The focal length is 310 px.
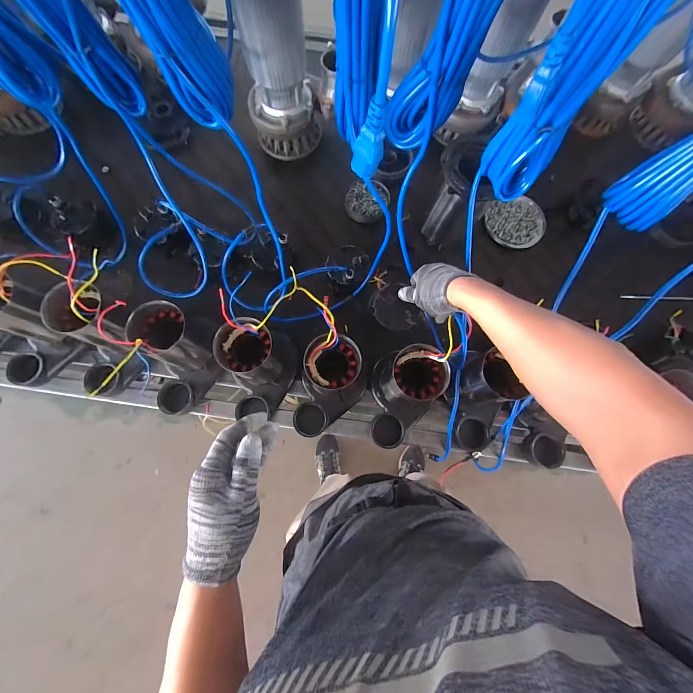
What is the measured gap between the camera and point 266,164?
2.564 ft

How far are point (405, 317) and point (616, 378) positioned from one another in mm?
336

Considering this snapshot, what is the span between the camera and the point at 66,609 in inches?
51.68

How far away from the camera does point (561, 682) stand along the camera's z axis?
15.7 cm

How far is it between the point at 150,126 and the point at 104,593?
5.906 feet

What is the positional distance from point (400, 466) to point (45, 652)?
164.2 cm

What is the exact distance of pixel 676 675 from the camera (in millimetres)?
160

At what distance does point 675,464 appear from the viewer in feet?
0.740

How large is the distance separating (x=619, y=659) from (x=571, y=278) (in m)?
0.476

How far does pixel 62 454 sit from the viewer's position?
1412 mm

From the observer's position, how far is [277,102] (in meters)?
0.678

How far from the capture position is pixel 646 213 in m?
0.378

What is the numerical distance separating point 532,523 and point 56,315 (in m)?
1.635

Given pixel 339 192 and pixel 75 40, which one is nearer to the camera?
pixel 75 40

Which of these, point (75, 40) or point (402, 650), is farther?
point (75, 40)

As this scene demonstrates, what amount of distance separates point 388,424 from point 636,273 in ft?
2.380

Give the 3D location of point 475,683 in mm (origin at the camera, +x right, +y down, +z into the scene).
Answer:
(70, 183, 168)

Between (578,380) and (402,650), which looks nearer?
(402,650)

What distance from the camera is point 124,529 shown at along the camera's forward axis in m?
1.376

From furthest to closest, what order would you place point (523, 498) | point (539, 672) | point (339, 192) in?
1. point (523, 498)
2. point (339, 192)
3. point (539, 672)

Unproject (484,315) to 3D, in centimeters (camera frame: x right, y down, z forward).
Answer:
(17.8, -4.1, 39.9)

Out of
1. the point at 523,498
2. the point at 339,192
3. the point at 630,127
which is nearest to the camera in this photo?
the point at 339,192

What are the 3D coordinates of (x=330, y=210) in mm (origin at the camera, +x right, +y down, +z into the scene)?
(-39, -332, 752)
